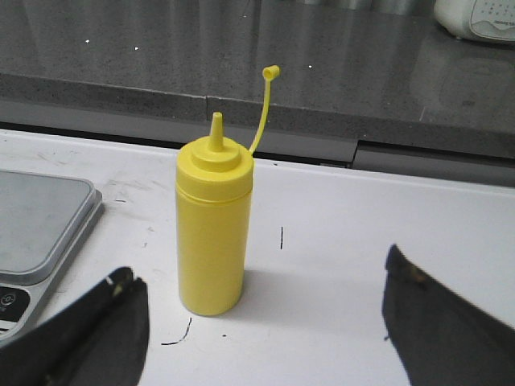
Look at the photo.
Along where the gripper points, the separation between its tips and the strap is 0.223 metres.
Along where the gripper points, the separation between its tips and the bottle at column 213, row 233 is 0.181 metres.
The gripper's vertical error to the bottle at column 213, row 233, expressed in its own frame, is 0.076 metres down.
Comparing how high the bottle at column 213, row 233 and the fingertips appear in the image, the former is higher.
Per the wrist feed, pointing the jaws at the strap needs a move up.
